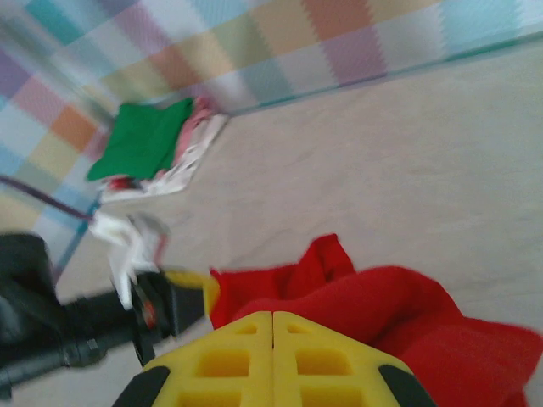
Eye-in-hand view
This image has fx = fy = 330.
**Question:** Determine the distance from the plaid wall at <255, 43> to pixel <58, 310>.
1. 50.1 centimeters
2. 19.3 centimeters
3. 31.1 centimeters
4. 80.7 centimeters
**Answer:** 1. 50.1 centimeters

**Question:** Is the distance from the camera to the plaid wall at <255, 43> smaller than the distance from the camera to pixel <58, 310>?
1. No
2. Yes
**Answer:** 1. No

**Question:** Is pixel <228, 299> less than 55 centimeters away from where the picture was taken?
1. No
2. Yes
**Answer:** 2. Yes

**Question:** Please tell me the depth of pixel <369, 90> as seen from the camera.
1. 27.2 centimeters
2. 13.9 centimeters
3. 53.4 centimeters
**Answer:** 3. 53.4 centimeters

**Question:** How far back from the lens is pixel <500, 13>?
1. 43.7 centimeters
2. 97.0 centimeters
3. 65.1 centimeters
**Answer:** 1. 43.7 centimeters

